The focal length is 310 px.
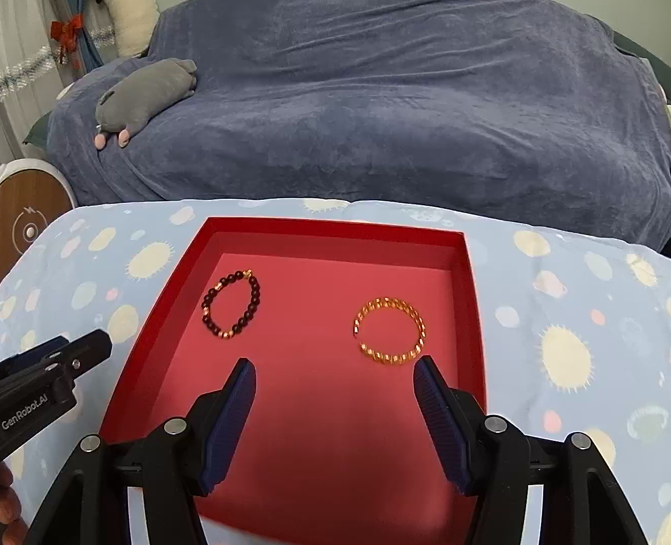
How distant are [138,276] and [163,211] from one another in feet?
0.418

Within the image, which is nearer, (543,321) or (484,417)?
(484,417)

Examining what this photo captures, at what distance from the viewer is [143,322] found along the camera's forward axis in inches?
10.39

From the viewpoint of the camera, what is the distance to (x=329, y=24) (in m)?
0.831

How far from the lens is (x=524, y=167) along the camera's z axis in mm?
629

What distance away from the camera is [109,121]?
2.462 feet

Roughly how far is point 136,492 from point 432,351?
260 mm

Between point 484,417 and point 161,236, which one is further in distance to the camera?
point 161,236

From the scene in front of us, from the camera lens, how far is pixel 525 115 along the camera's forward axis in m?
0.692

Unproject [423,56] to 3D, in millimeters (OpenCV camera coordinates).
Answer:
(280, -699, 800)

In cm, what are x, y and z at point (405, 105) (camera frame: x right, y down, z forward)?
(17.7, -42.7, 70.4)

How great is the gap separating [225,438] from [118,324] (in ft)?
0.883

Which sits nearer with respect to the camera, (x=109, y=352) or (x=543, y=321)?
(x=109, y=352)

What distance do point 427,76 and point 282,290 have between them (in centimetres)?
88.3

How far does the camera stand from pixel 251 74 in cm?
96.5

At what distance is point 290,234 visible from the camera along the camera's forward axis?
11.12 inches

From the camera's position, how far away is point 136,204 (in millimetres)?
419

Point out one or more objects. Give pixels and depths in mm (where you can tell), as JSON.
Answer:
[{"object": "grey plush toy", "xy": [142, 94], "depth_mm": 783}, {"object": "gold chain bracelet", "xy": [389, 331]}, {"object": "shallow red tray", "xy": [333, 235], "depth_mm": 275}, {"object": "dark beaded bracelet", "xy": [231, 304]}, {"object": "spotted cloth", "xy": [585, 301], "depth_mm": 247}]
